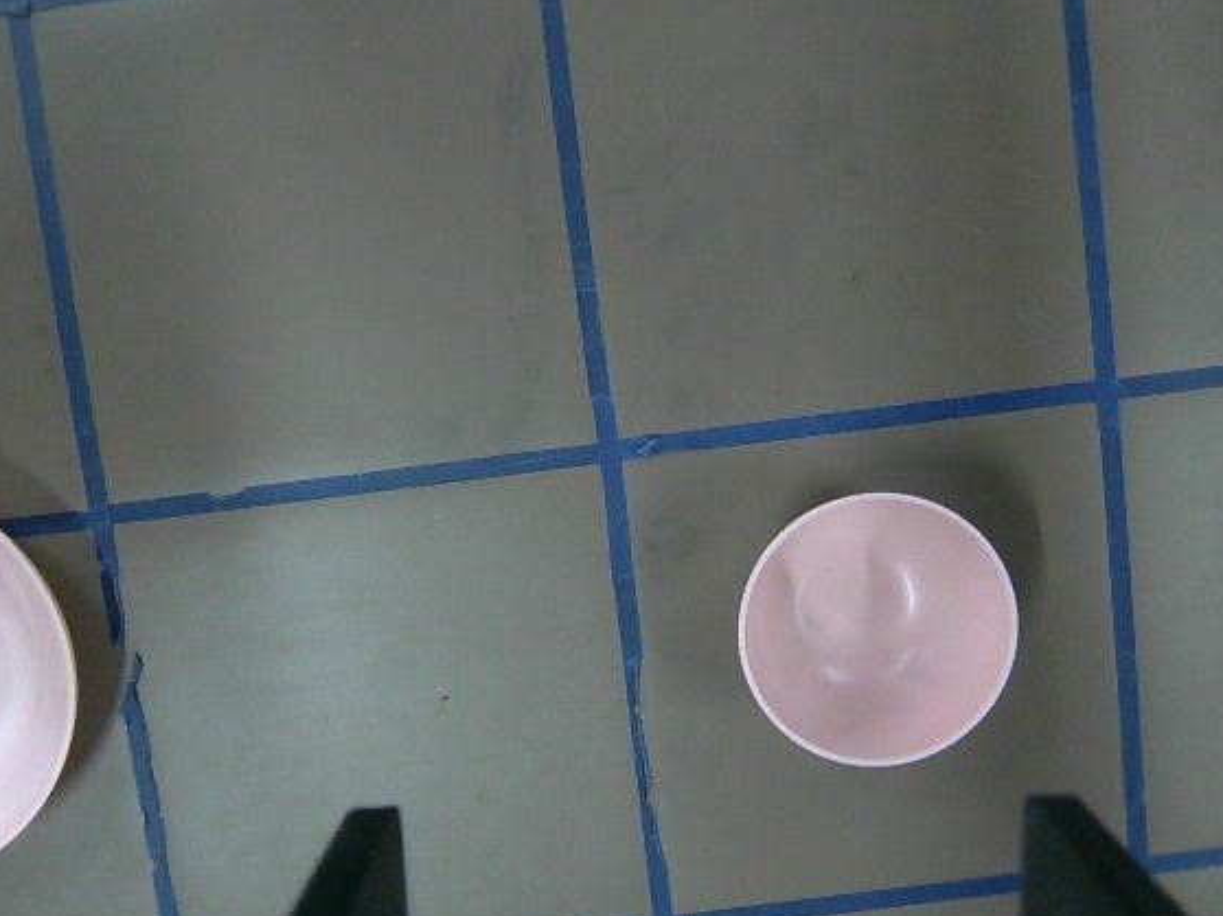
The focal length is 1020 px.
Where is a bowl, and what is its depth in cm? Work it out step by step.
Position in the image: (877, 614)
Endpoints: (739, 630), (1015, 630)
Size in pixels = 1015 - 739 = 276 px
Real size ~ 12.1 cm
Depth = focal length * real size / size in pixels = 1020 * 12.1 / 276 = 44.7 cm
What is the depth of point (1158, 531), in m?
0.487
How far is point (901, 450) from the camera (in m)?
0.483
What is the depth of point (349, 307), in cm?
47.4
